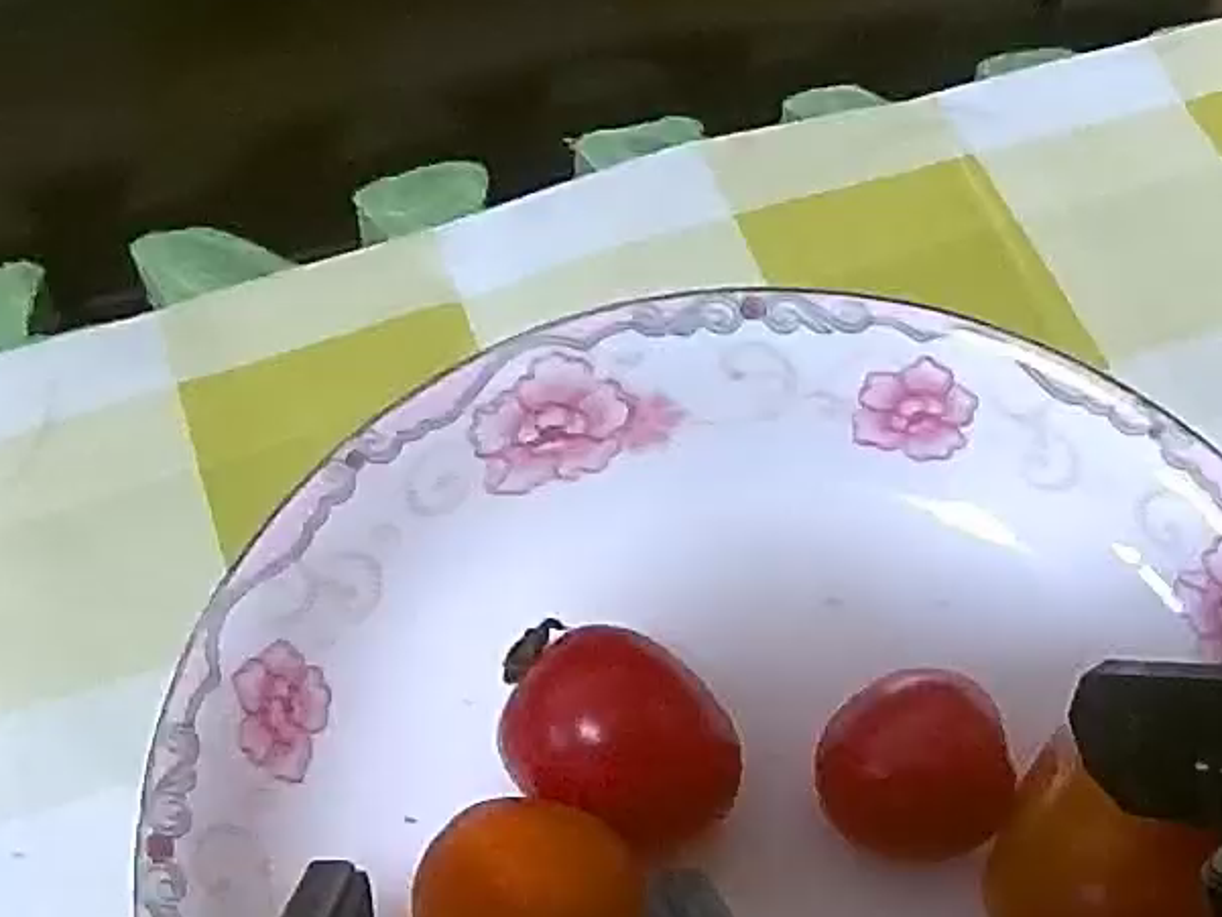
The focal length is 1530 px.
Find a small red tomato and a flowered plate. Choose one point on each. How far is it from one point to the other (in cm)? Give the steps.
Small red tomato: at (615, 726), depth ≈ 20.8 cm
Flowered plate: at (806, 488), depth ≈ 25.0 cm
Gap across the image ≈ 4.9 cm
Depth gap = 25.0 - 20.8 = 4.2 cm
Total distance = √(gap across the image² + depth gap²) = √(4.9² + 4.2²) = 6.5 cm
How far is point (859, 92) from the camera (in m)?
0.313
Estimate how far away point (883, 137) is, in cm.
30.4
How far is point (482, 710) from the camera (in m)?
0.235
